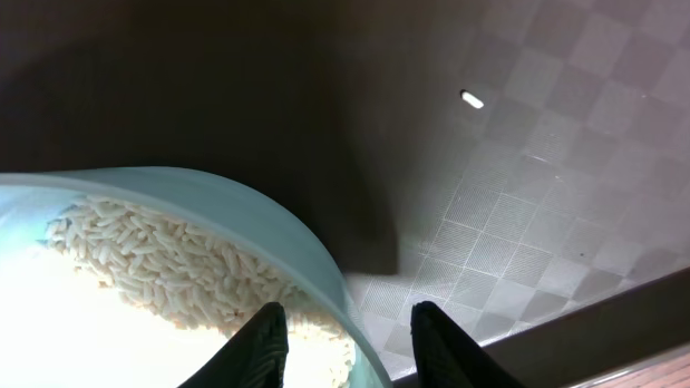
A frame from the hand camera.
Input: What distance is the surface at (373, 49) from the camera at?
(1) 91 mm (2) 178 mm
Output: (1) 91 mm
Input: What distance is the surface at (58, 158) from the camera at?
(1) 353 mm (2) 188 mm (3) 100 mm
Output: (3) 100 mm
Input: What distance is the surface at (155, 67) from the camera at?
(1) 92 mm (2) 364 mm (3) 46 mm (4) 183 mm
Output: (1) 92 mm
Input: What distance is the surface at (366, 178) from the camera at?
(1) 102 mm (2) 50 mm
Output: (1) 102 mm
Input: What distance is the surface at (110, 58) from the camera at?
(1) 91 mm (2) 45 mm
Output: (1) 91 mm
